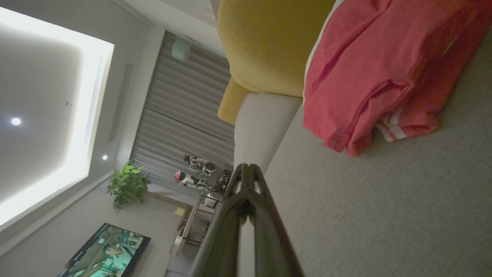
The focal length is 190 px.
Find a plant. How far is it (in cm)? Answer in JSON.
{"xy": [128, 184], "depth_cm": 326.5}
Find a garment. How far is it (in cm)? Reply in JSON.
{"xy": [376, 73], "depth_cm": 15.0}
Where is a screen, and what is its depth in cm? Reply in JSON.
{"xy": [103, 250], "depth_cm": 236.8}
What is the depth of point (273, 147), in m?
0.68
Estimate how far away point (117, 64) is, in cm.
287.2
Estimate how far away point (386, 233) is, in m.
0.15
